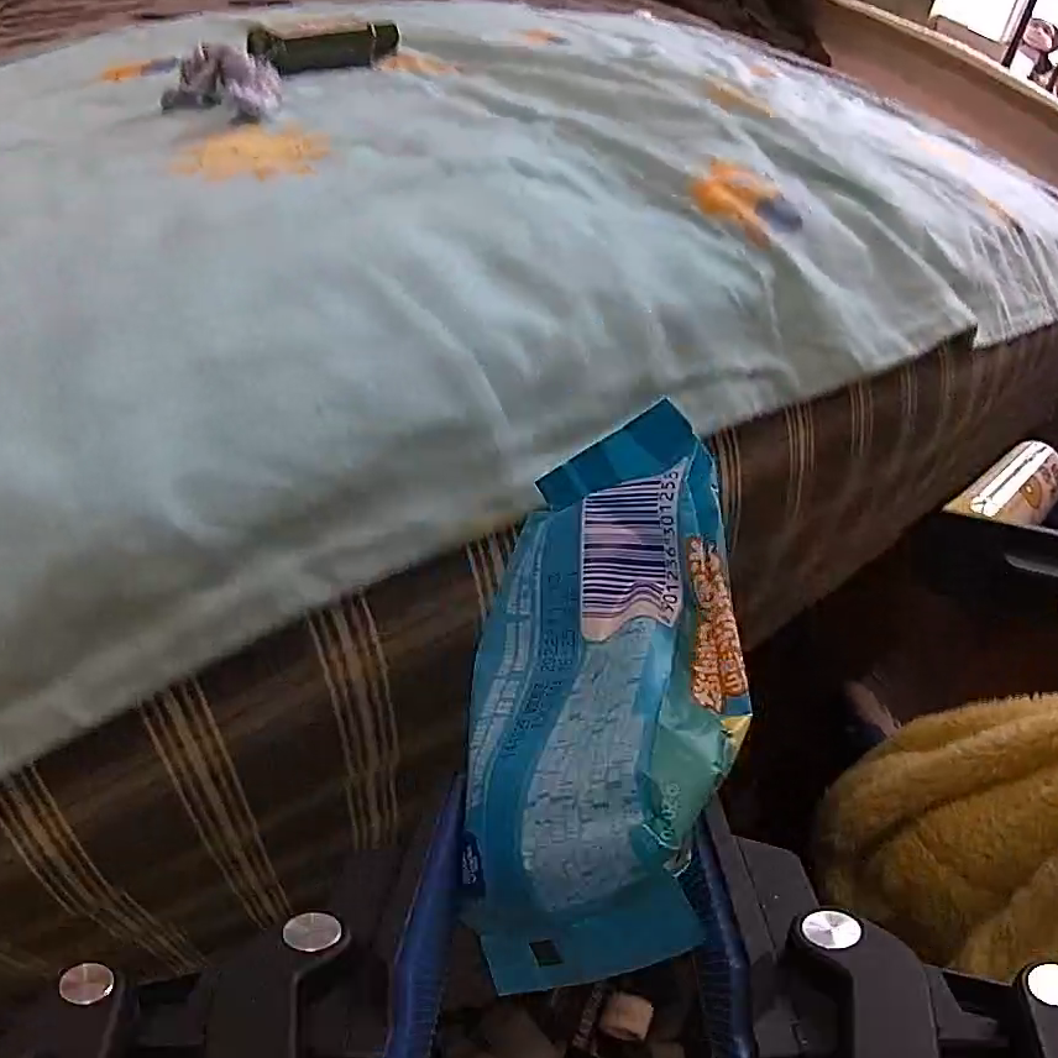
**Which side is the blue snack wrapper on compared to the plaid cover at column 177, row 829 in the image, right or left? Return JSON.**
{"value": "right"}

**If the fingers spread to 20 mm, is the blue snack wrapper too wide for them? Return JSON.**
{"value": true}

